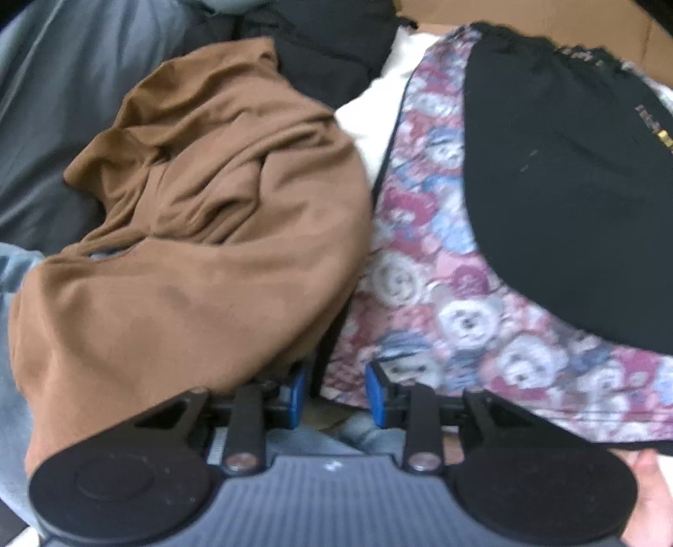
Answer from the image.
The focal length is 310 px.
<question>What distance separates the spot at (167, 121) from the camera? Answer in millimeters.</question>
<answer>252 millimeters</answer>
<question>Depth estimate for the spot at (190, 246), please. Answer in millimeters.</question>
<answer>161 millimeters</answer>
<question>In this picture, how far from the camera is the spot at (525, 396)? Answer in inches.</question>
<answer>5.8 inches</answer>
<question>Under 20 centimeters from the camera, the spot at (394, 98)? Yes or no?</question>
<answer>No</answer>
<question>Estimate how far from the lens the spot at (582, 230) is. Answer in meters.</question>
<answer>0.174 meters</answer>
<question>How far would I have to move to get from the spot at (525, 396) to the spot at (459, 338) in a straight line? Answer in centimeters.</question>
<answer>5.5 centimeters</answer>
